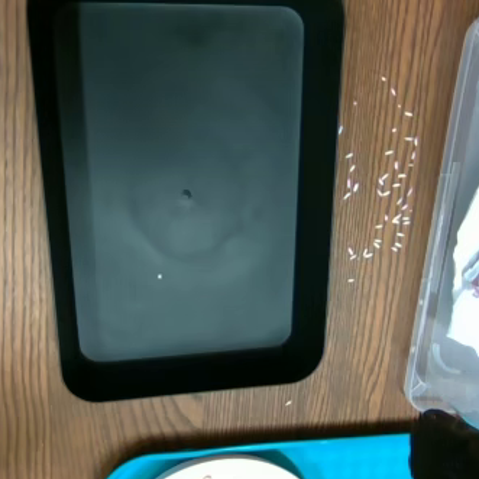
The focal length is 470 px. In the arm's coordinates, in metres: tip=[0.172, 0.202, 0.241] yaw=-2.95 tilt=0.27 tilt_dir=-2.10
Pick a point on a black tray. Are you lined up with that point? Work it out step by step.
Black tray: at (185, 87)
Going straight down, the gripper lands at: (125, 221)
Error right in the image: about 0.042 m
Error up in the image: about 0.090 m
Image right, in the arm's axes = (cos(yaw), sin(yaw)) = (cos(-2.95), sin(-2.95)) = (-0.982, -0.190)
Image up, in the arm's axes = (-sin(yaw), cos(yaw)) = (0.190, -0.982)
Move = error right * image right + error up * image up = 0.042 * (-0.982, -0.190) + 0.090 * (0.190, -0.982) = (-0.024, -0.096) m
Goal = tip + move = (0.172, 0.202) + (-0.024, -0.096) = (0.148, 0.106) m
Distance to move = sqrt((-0.024)^2 + (-0.096)^2) = 0.099 m
Lined up (within 0.02 m)? 0.099 >= 0.02, so no
